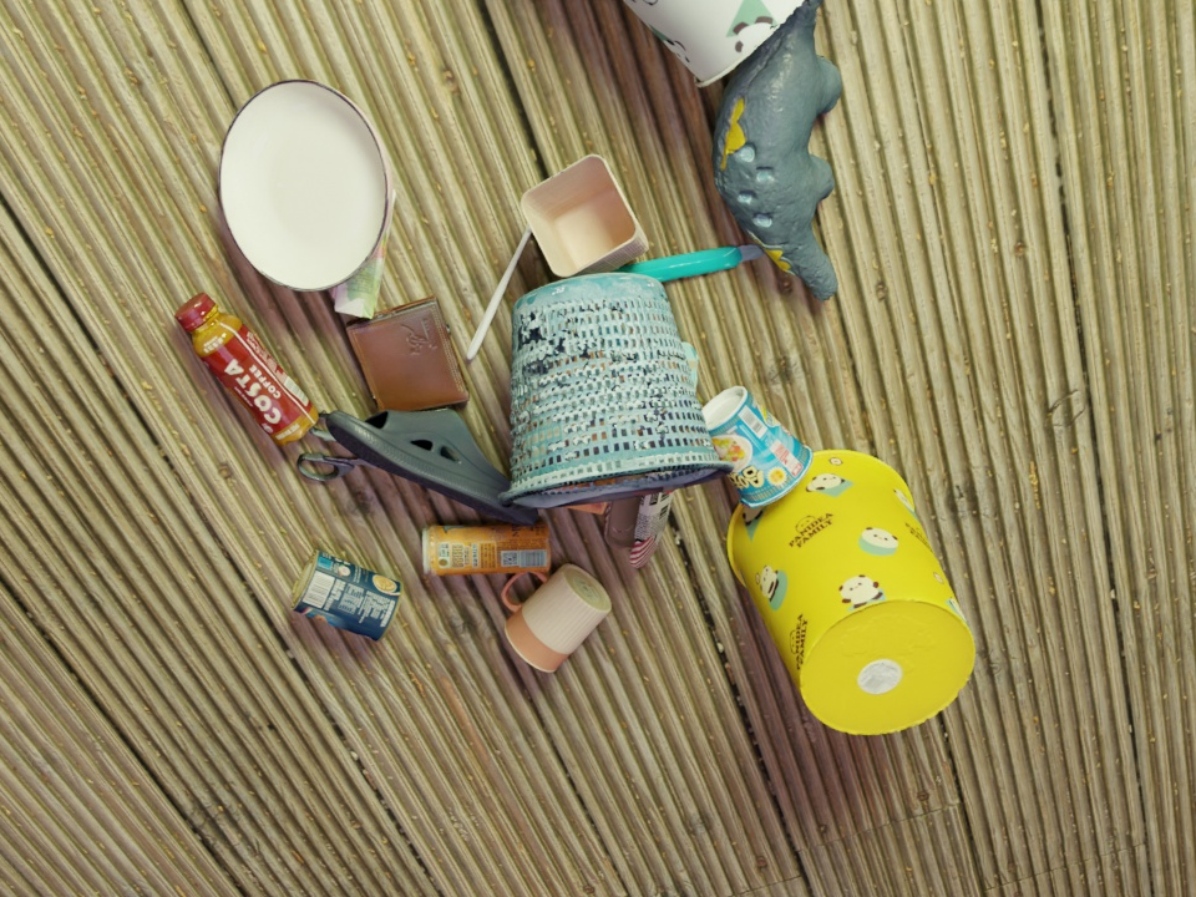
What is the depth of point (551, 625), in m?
1.324
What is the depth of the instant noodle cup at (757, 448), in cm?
125.9
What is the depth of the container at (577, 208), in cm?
109.6
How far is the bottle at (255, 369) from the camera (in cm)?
118.2
